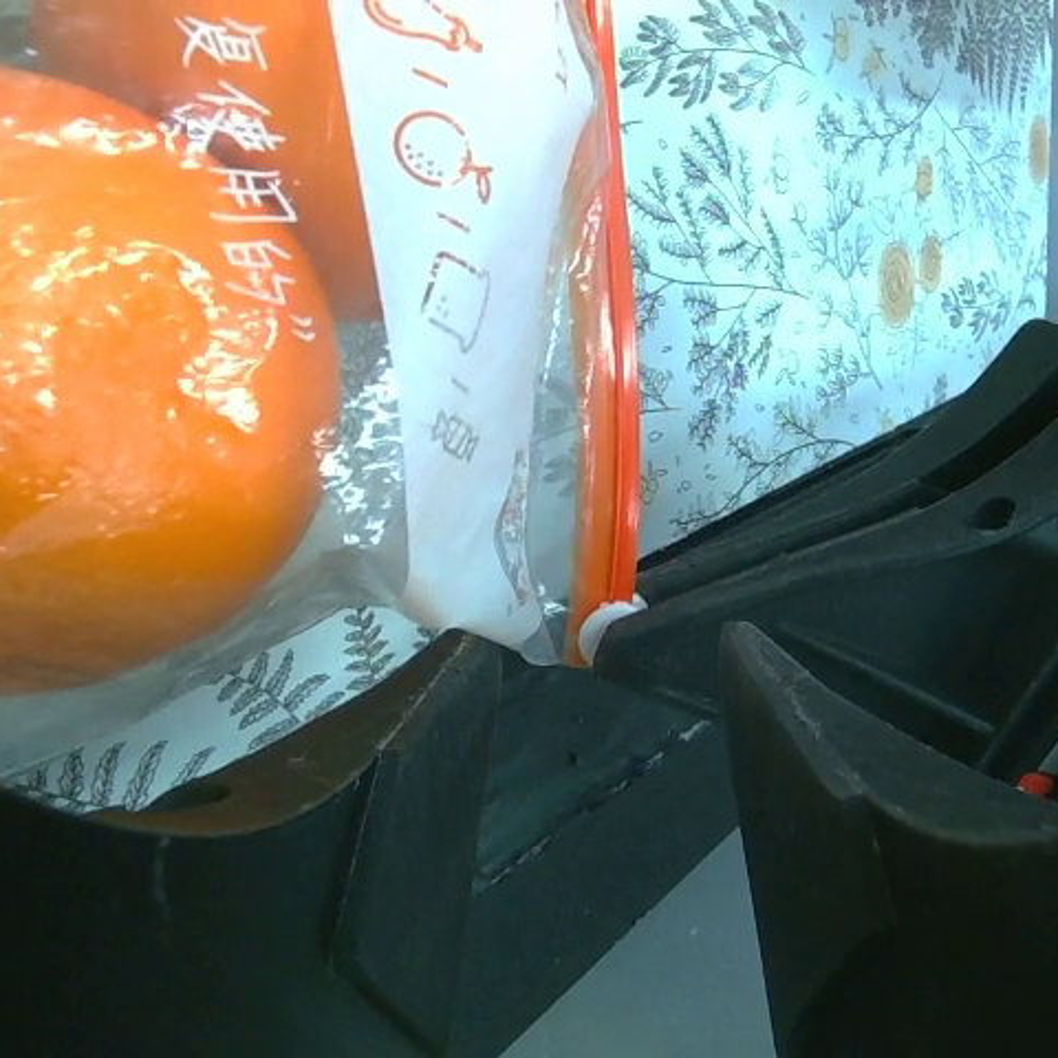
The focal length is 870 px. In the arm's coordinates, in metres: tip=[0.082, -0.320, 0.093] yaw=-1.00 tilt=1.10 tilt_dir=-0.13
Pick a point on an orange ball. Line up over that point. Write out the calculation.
Orange ball: pixel (106, 395)
Where the gripper would land: (531, 626)
Offset right in the picture ≈ -0.075 m
Offset up in the picture ≈ 0.040 m
Picture right, in the arm's axes = (cos(yaw), sin(yaw)) = (cos(-1.00), sin(-1.00)) = (0.540, -0.841)
Picture up, in the arm's axes = (-sin(yaw), cos(yaw)) = (0.841, 0.540)
Move = offset right × picture right + offset up × picture up = -0.075 × (0.540, -0.841) + 0.040 × (0.841, 0.540) = (-0.007, 0.085) m
Target = tip + move = (0.082, -0.320) + (-0.007, 0.085) = (0.075, -0.235) m
Distance to move = √((-0.007)² + 0.085²) = 0.085 m
Lined up before the move (within 0.02 m)? 0.085 ≥ 0.02, so no
